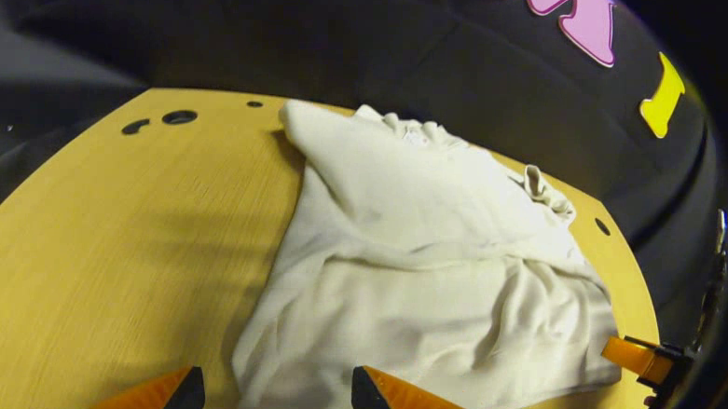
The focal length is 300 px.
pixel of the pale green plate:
not in the image
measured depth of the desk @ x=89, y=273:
15.7 cm
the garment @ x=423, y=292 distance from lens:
23.7 cm
